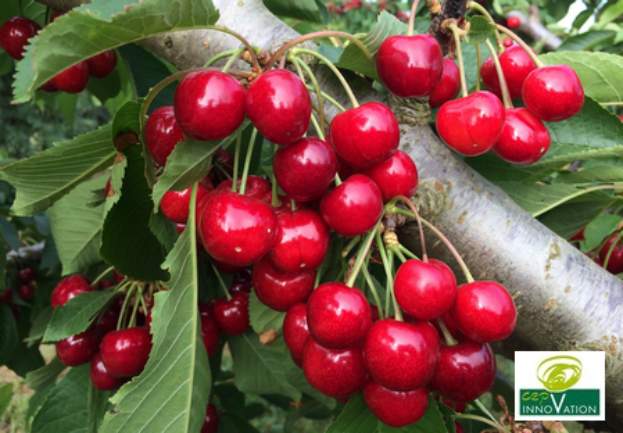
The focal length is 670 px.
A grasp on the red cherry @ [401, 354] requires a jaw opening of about 25 millimetres.
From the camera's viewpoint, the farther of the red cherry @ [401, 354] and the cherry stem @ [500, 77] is the cherry stem.
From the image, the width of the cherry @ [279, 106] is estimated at 25 millimetres.
